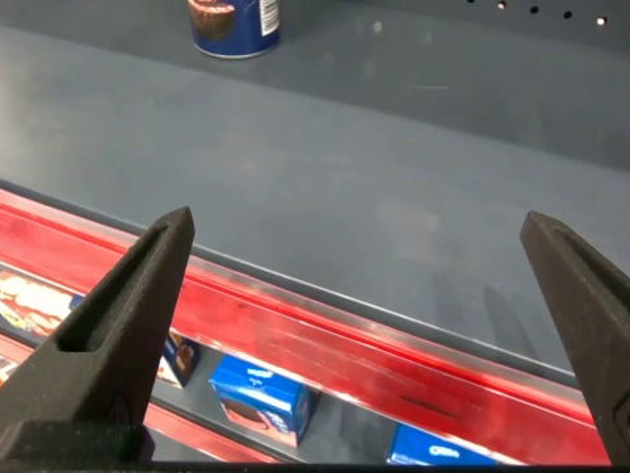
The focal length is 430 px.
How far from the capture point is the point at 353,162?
23.1 centimetres

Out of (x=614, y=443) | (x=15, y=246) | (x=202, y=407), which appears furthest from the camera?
(x=202, y=407)

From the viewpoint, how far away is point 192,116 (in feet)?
0.837

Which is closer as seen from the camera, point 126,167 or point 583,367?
point 583,367

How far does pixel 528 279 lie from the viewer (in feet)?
0.609

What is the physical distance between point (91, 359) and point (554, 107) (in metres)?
0.288

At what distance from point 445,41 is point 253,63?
143 millimetres

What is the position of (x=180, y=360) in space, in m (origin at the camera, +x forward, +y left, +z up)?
(0.525, 0.162, -0.150)

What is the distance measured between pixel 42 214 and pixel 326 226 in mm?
135

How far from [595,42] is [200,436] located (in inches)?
23.16

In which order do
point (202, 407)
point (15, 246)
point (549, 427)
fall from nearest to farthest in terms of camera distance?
point (549, 427) → point (15, 246) → point (202, 407)

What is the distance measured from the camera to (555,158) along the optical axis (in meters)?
0.233

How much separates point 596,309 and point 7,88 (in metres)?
0.328

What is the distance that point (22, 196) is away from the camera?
215 mm

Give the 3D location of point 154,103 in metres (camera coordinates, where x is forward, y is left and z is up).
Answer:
(0.263, 0.097, 0.081)

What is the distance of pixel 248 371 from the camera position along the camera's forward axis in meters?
0.447

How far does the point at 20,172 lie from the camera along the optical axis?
0.224 meters

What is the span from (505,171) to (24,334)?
63.7cm

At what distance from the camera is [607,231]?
0.200 metres

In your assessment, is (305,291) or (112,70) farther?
(112,70)

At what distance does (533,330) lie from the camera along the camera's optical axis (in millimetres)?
170

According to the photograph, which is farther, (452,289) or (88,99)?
(88,99)

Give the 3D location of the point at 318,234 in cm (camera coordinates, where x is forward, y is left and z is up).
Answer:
(20.1, -0.2, 0.1)
